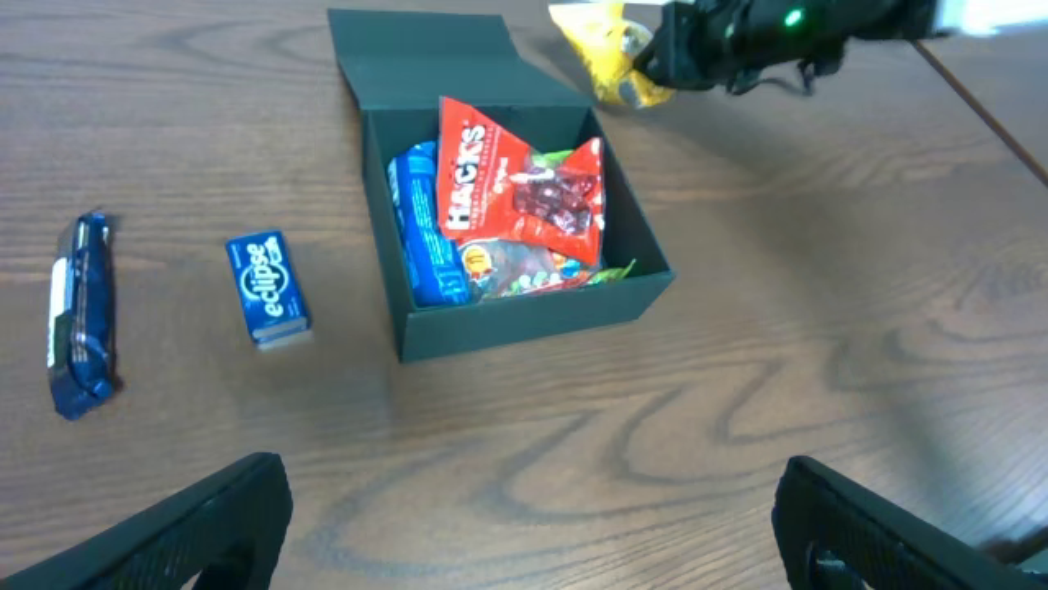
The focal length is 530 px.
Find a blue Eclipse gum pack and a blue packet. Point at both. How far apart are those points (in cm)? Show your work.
Blue Eclipse gum pack: pixel (259, 259), depth: about 38.1 cm
Blue packet: pixel (431, 253), depth: about 39.4 cm
Offset across the image: about 12.2 cm
Depth offset = 39.4 - 38.1 = 1.3 cm
Straight-line distance = sqrt(offset across the image^2 + depth offset^2) = sqrt(12.2^2 + 1.3^2) = 12.3 cm
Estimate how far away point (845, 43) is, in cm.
38.7
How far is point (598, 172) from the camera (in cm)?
46.6
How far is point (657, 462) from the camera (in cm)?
40.5
